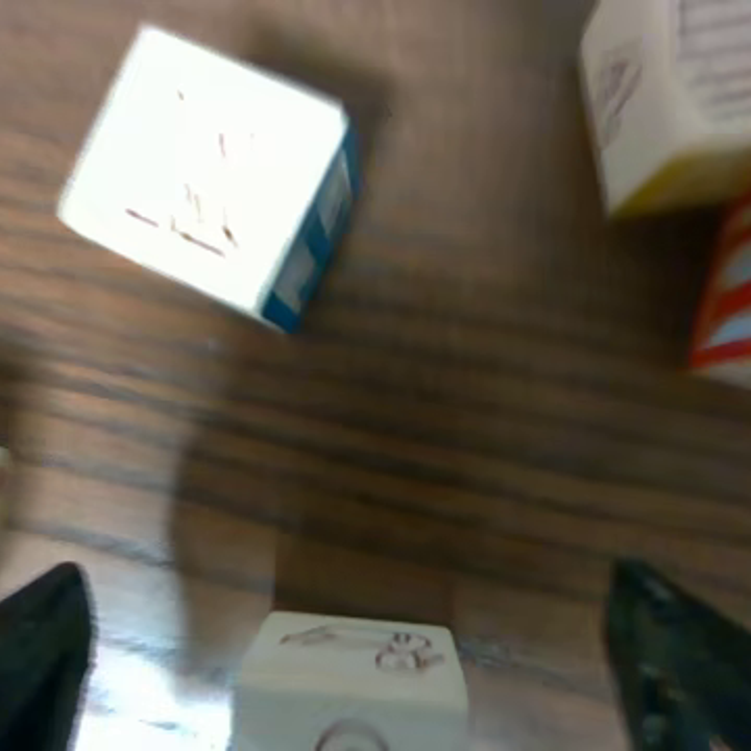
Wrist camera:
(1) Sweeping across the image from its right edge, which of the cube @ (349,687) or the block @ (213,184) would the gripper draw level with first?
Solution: The cube
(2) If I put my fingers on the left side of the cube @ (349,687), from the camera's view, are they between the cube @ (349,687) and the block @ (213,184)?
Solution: Yes
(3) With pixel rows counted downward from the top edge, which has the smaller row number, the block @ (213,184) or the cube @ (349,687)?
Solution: The block
